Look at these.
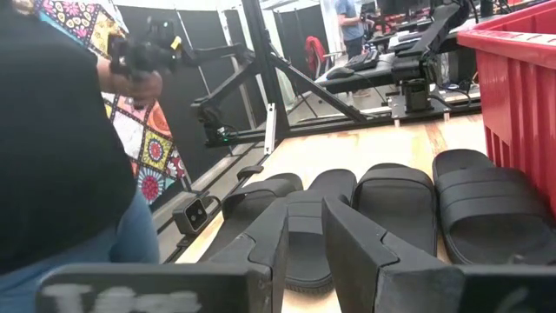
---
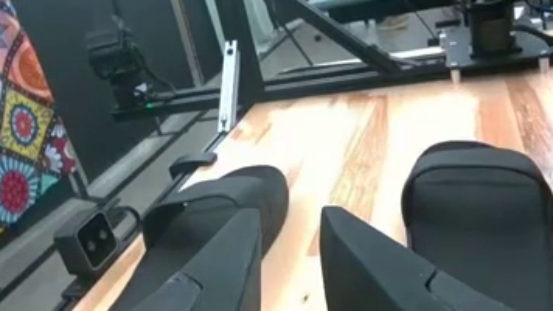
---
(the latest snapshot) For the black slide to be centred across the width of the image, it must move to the left.
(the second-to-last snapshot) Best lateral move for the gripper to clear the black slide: left.
